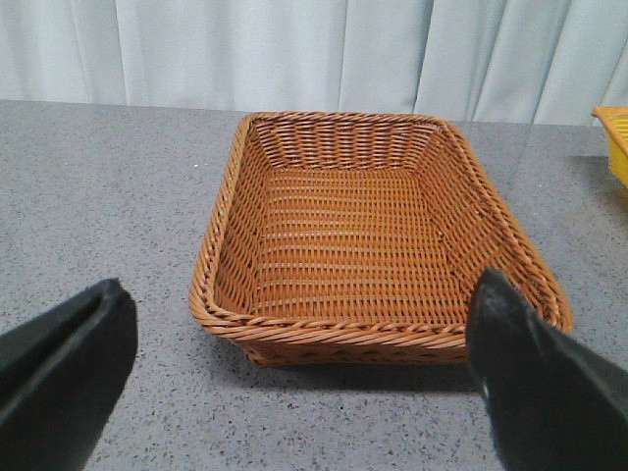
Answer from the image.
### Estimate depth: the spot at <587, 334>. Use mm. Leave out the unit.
378

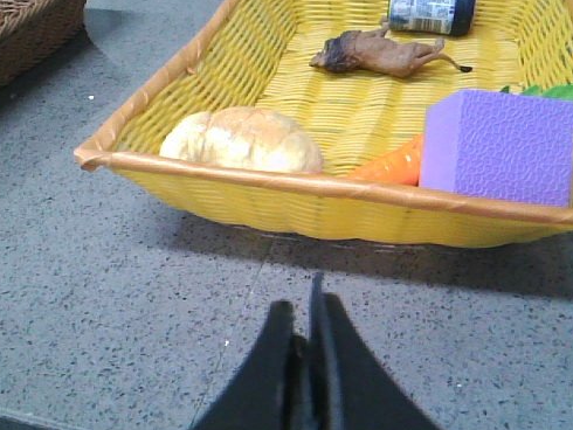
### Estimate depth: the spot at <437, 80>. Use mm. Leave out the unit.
490

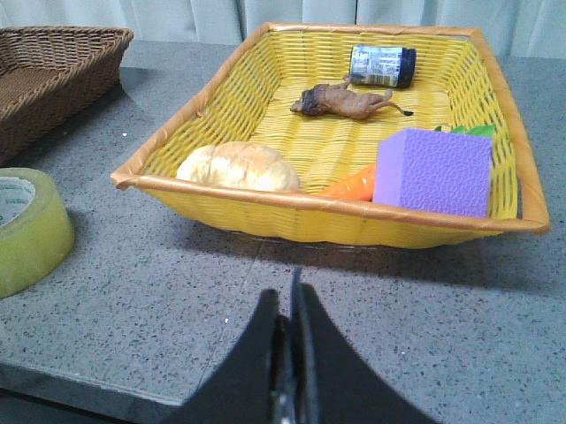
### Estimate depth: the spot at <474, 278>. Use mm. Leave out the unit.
317

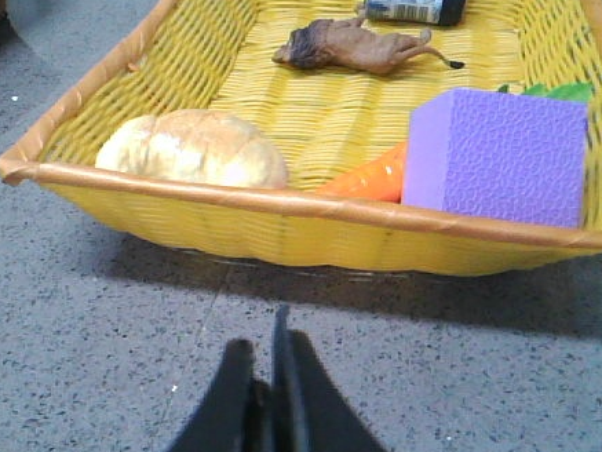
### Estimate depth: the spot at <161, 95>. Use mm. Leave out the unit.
438

